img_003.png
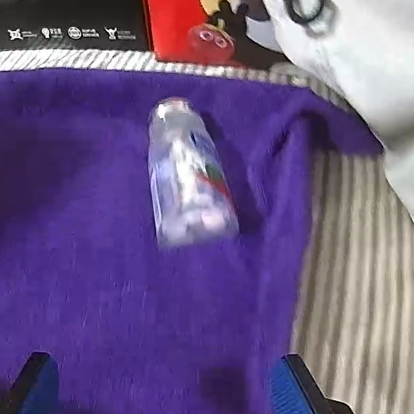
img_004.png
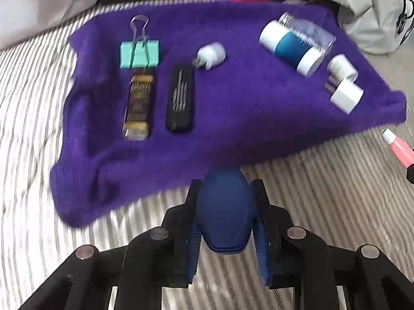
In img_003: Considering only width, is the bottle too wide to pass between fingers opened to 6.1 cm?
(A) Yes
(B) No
B
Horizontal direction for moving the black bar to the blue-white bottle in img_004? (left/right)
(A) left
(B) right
B
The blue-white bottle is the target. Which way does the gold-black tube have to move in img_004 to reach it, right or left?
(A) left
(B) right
B
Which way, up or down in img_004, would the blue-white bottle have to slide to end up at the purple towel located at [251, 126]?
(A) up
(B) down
B
